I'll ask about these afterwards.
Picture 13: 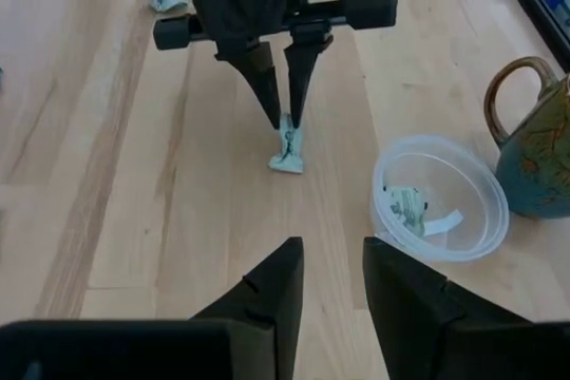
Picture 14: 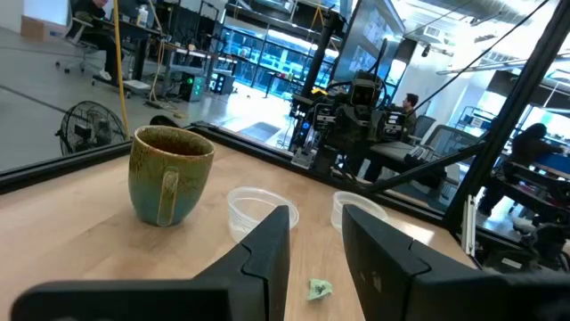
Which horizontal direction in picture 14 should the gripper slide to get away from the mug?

Right.

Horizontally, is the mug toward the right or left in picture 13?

Right.

